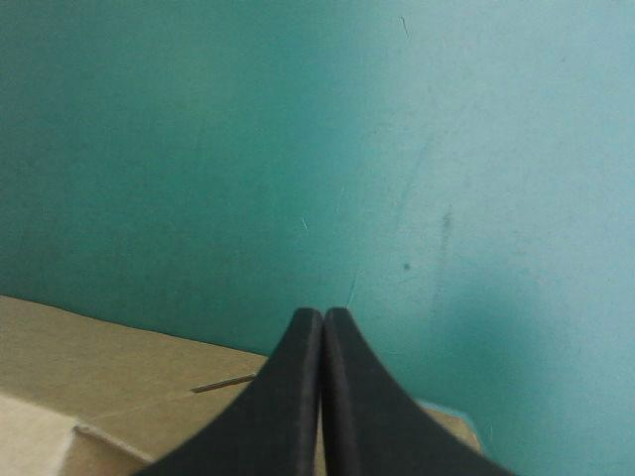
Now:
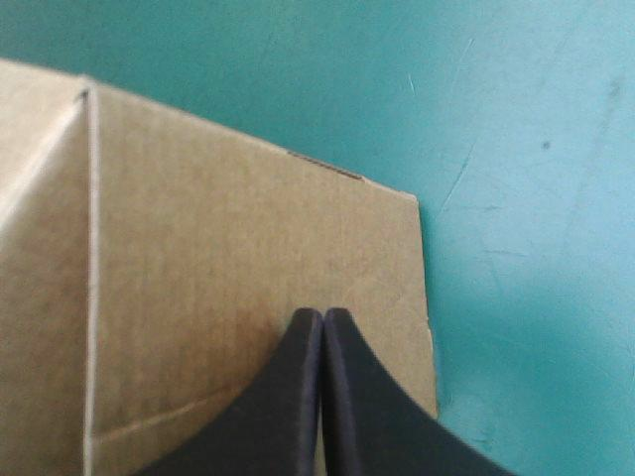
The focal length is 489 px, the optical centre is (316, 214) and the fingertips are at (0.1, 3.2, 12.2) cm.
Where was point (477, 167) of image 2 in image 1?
[362, 286]
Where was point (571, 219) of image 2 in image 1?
[431, 322]
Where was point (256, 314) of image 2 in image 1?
out of view
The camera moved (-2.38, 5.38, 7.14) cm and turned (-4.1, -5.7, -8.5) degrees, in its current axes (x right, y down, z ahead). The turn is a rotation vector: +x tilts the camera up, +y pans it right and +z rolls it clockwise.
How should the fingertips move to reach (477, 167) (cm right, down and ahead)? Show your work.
In image 1: (362, 286)
Lens distortion: small
With the camera's turn undone = (362, 286) rotated by (4.1, 5.7, 8.5) degrees = (402, 261)
Disparity in y = 261 - 167 = 94 px
Pixels from centre = 261 - 214 = 47 px
Depth = (focal length × move down - pixels from centre × move ahead) / disparity = (489 × 5.38 - 47 × 7.14) / 94 = (2630.82 - 335.58) / 94 = 2295.24 / 94 = 24.4 cm
Right of the camera = (x - centre x) × depth / focal length = (477 - 316) × 24.4 / 489 = 8.0 cm
Down from the camera = (y - centre y) × depth / focal length = (167 - 214) × 24.4 / 489 = -2.3 cm
From the fingertips = (right, down, depth) - fingertips = (8.0, -2.3, 24.4) - (0.1, 3.2, 12.2) = (7.9, -5.5, 12.2) cm
Between the fingers? no
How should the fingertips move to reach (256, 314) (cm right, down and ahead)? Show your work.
In image 1: out of view, so can't triangulate
Depth by eye ≈ 11.7 cm
Right of the camera = (x - centre x) × depth / focal length = (256 - 316) × 11.7 / 489 = -1.4 cm
Down from the camera = (y - centre y) × depth / focal length = (314 - 214) × 11.7 / 489 = 2.4 cm
From the fingertips = (right, down, depth) - fingertips = (-1.4, 2.4, 11.7) - (0.1, 3.2, 12.2) = (-1.5, -0.8, -0.5) cm
Between the fingers? yes
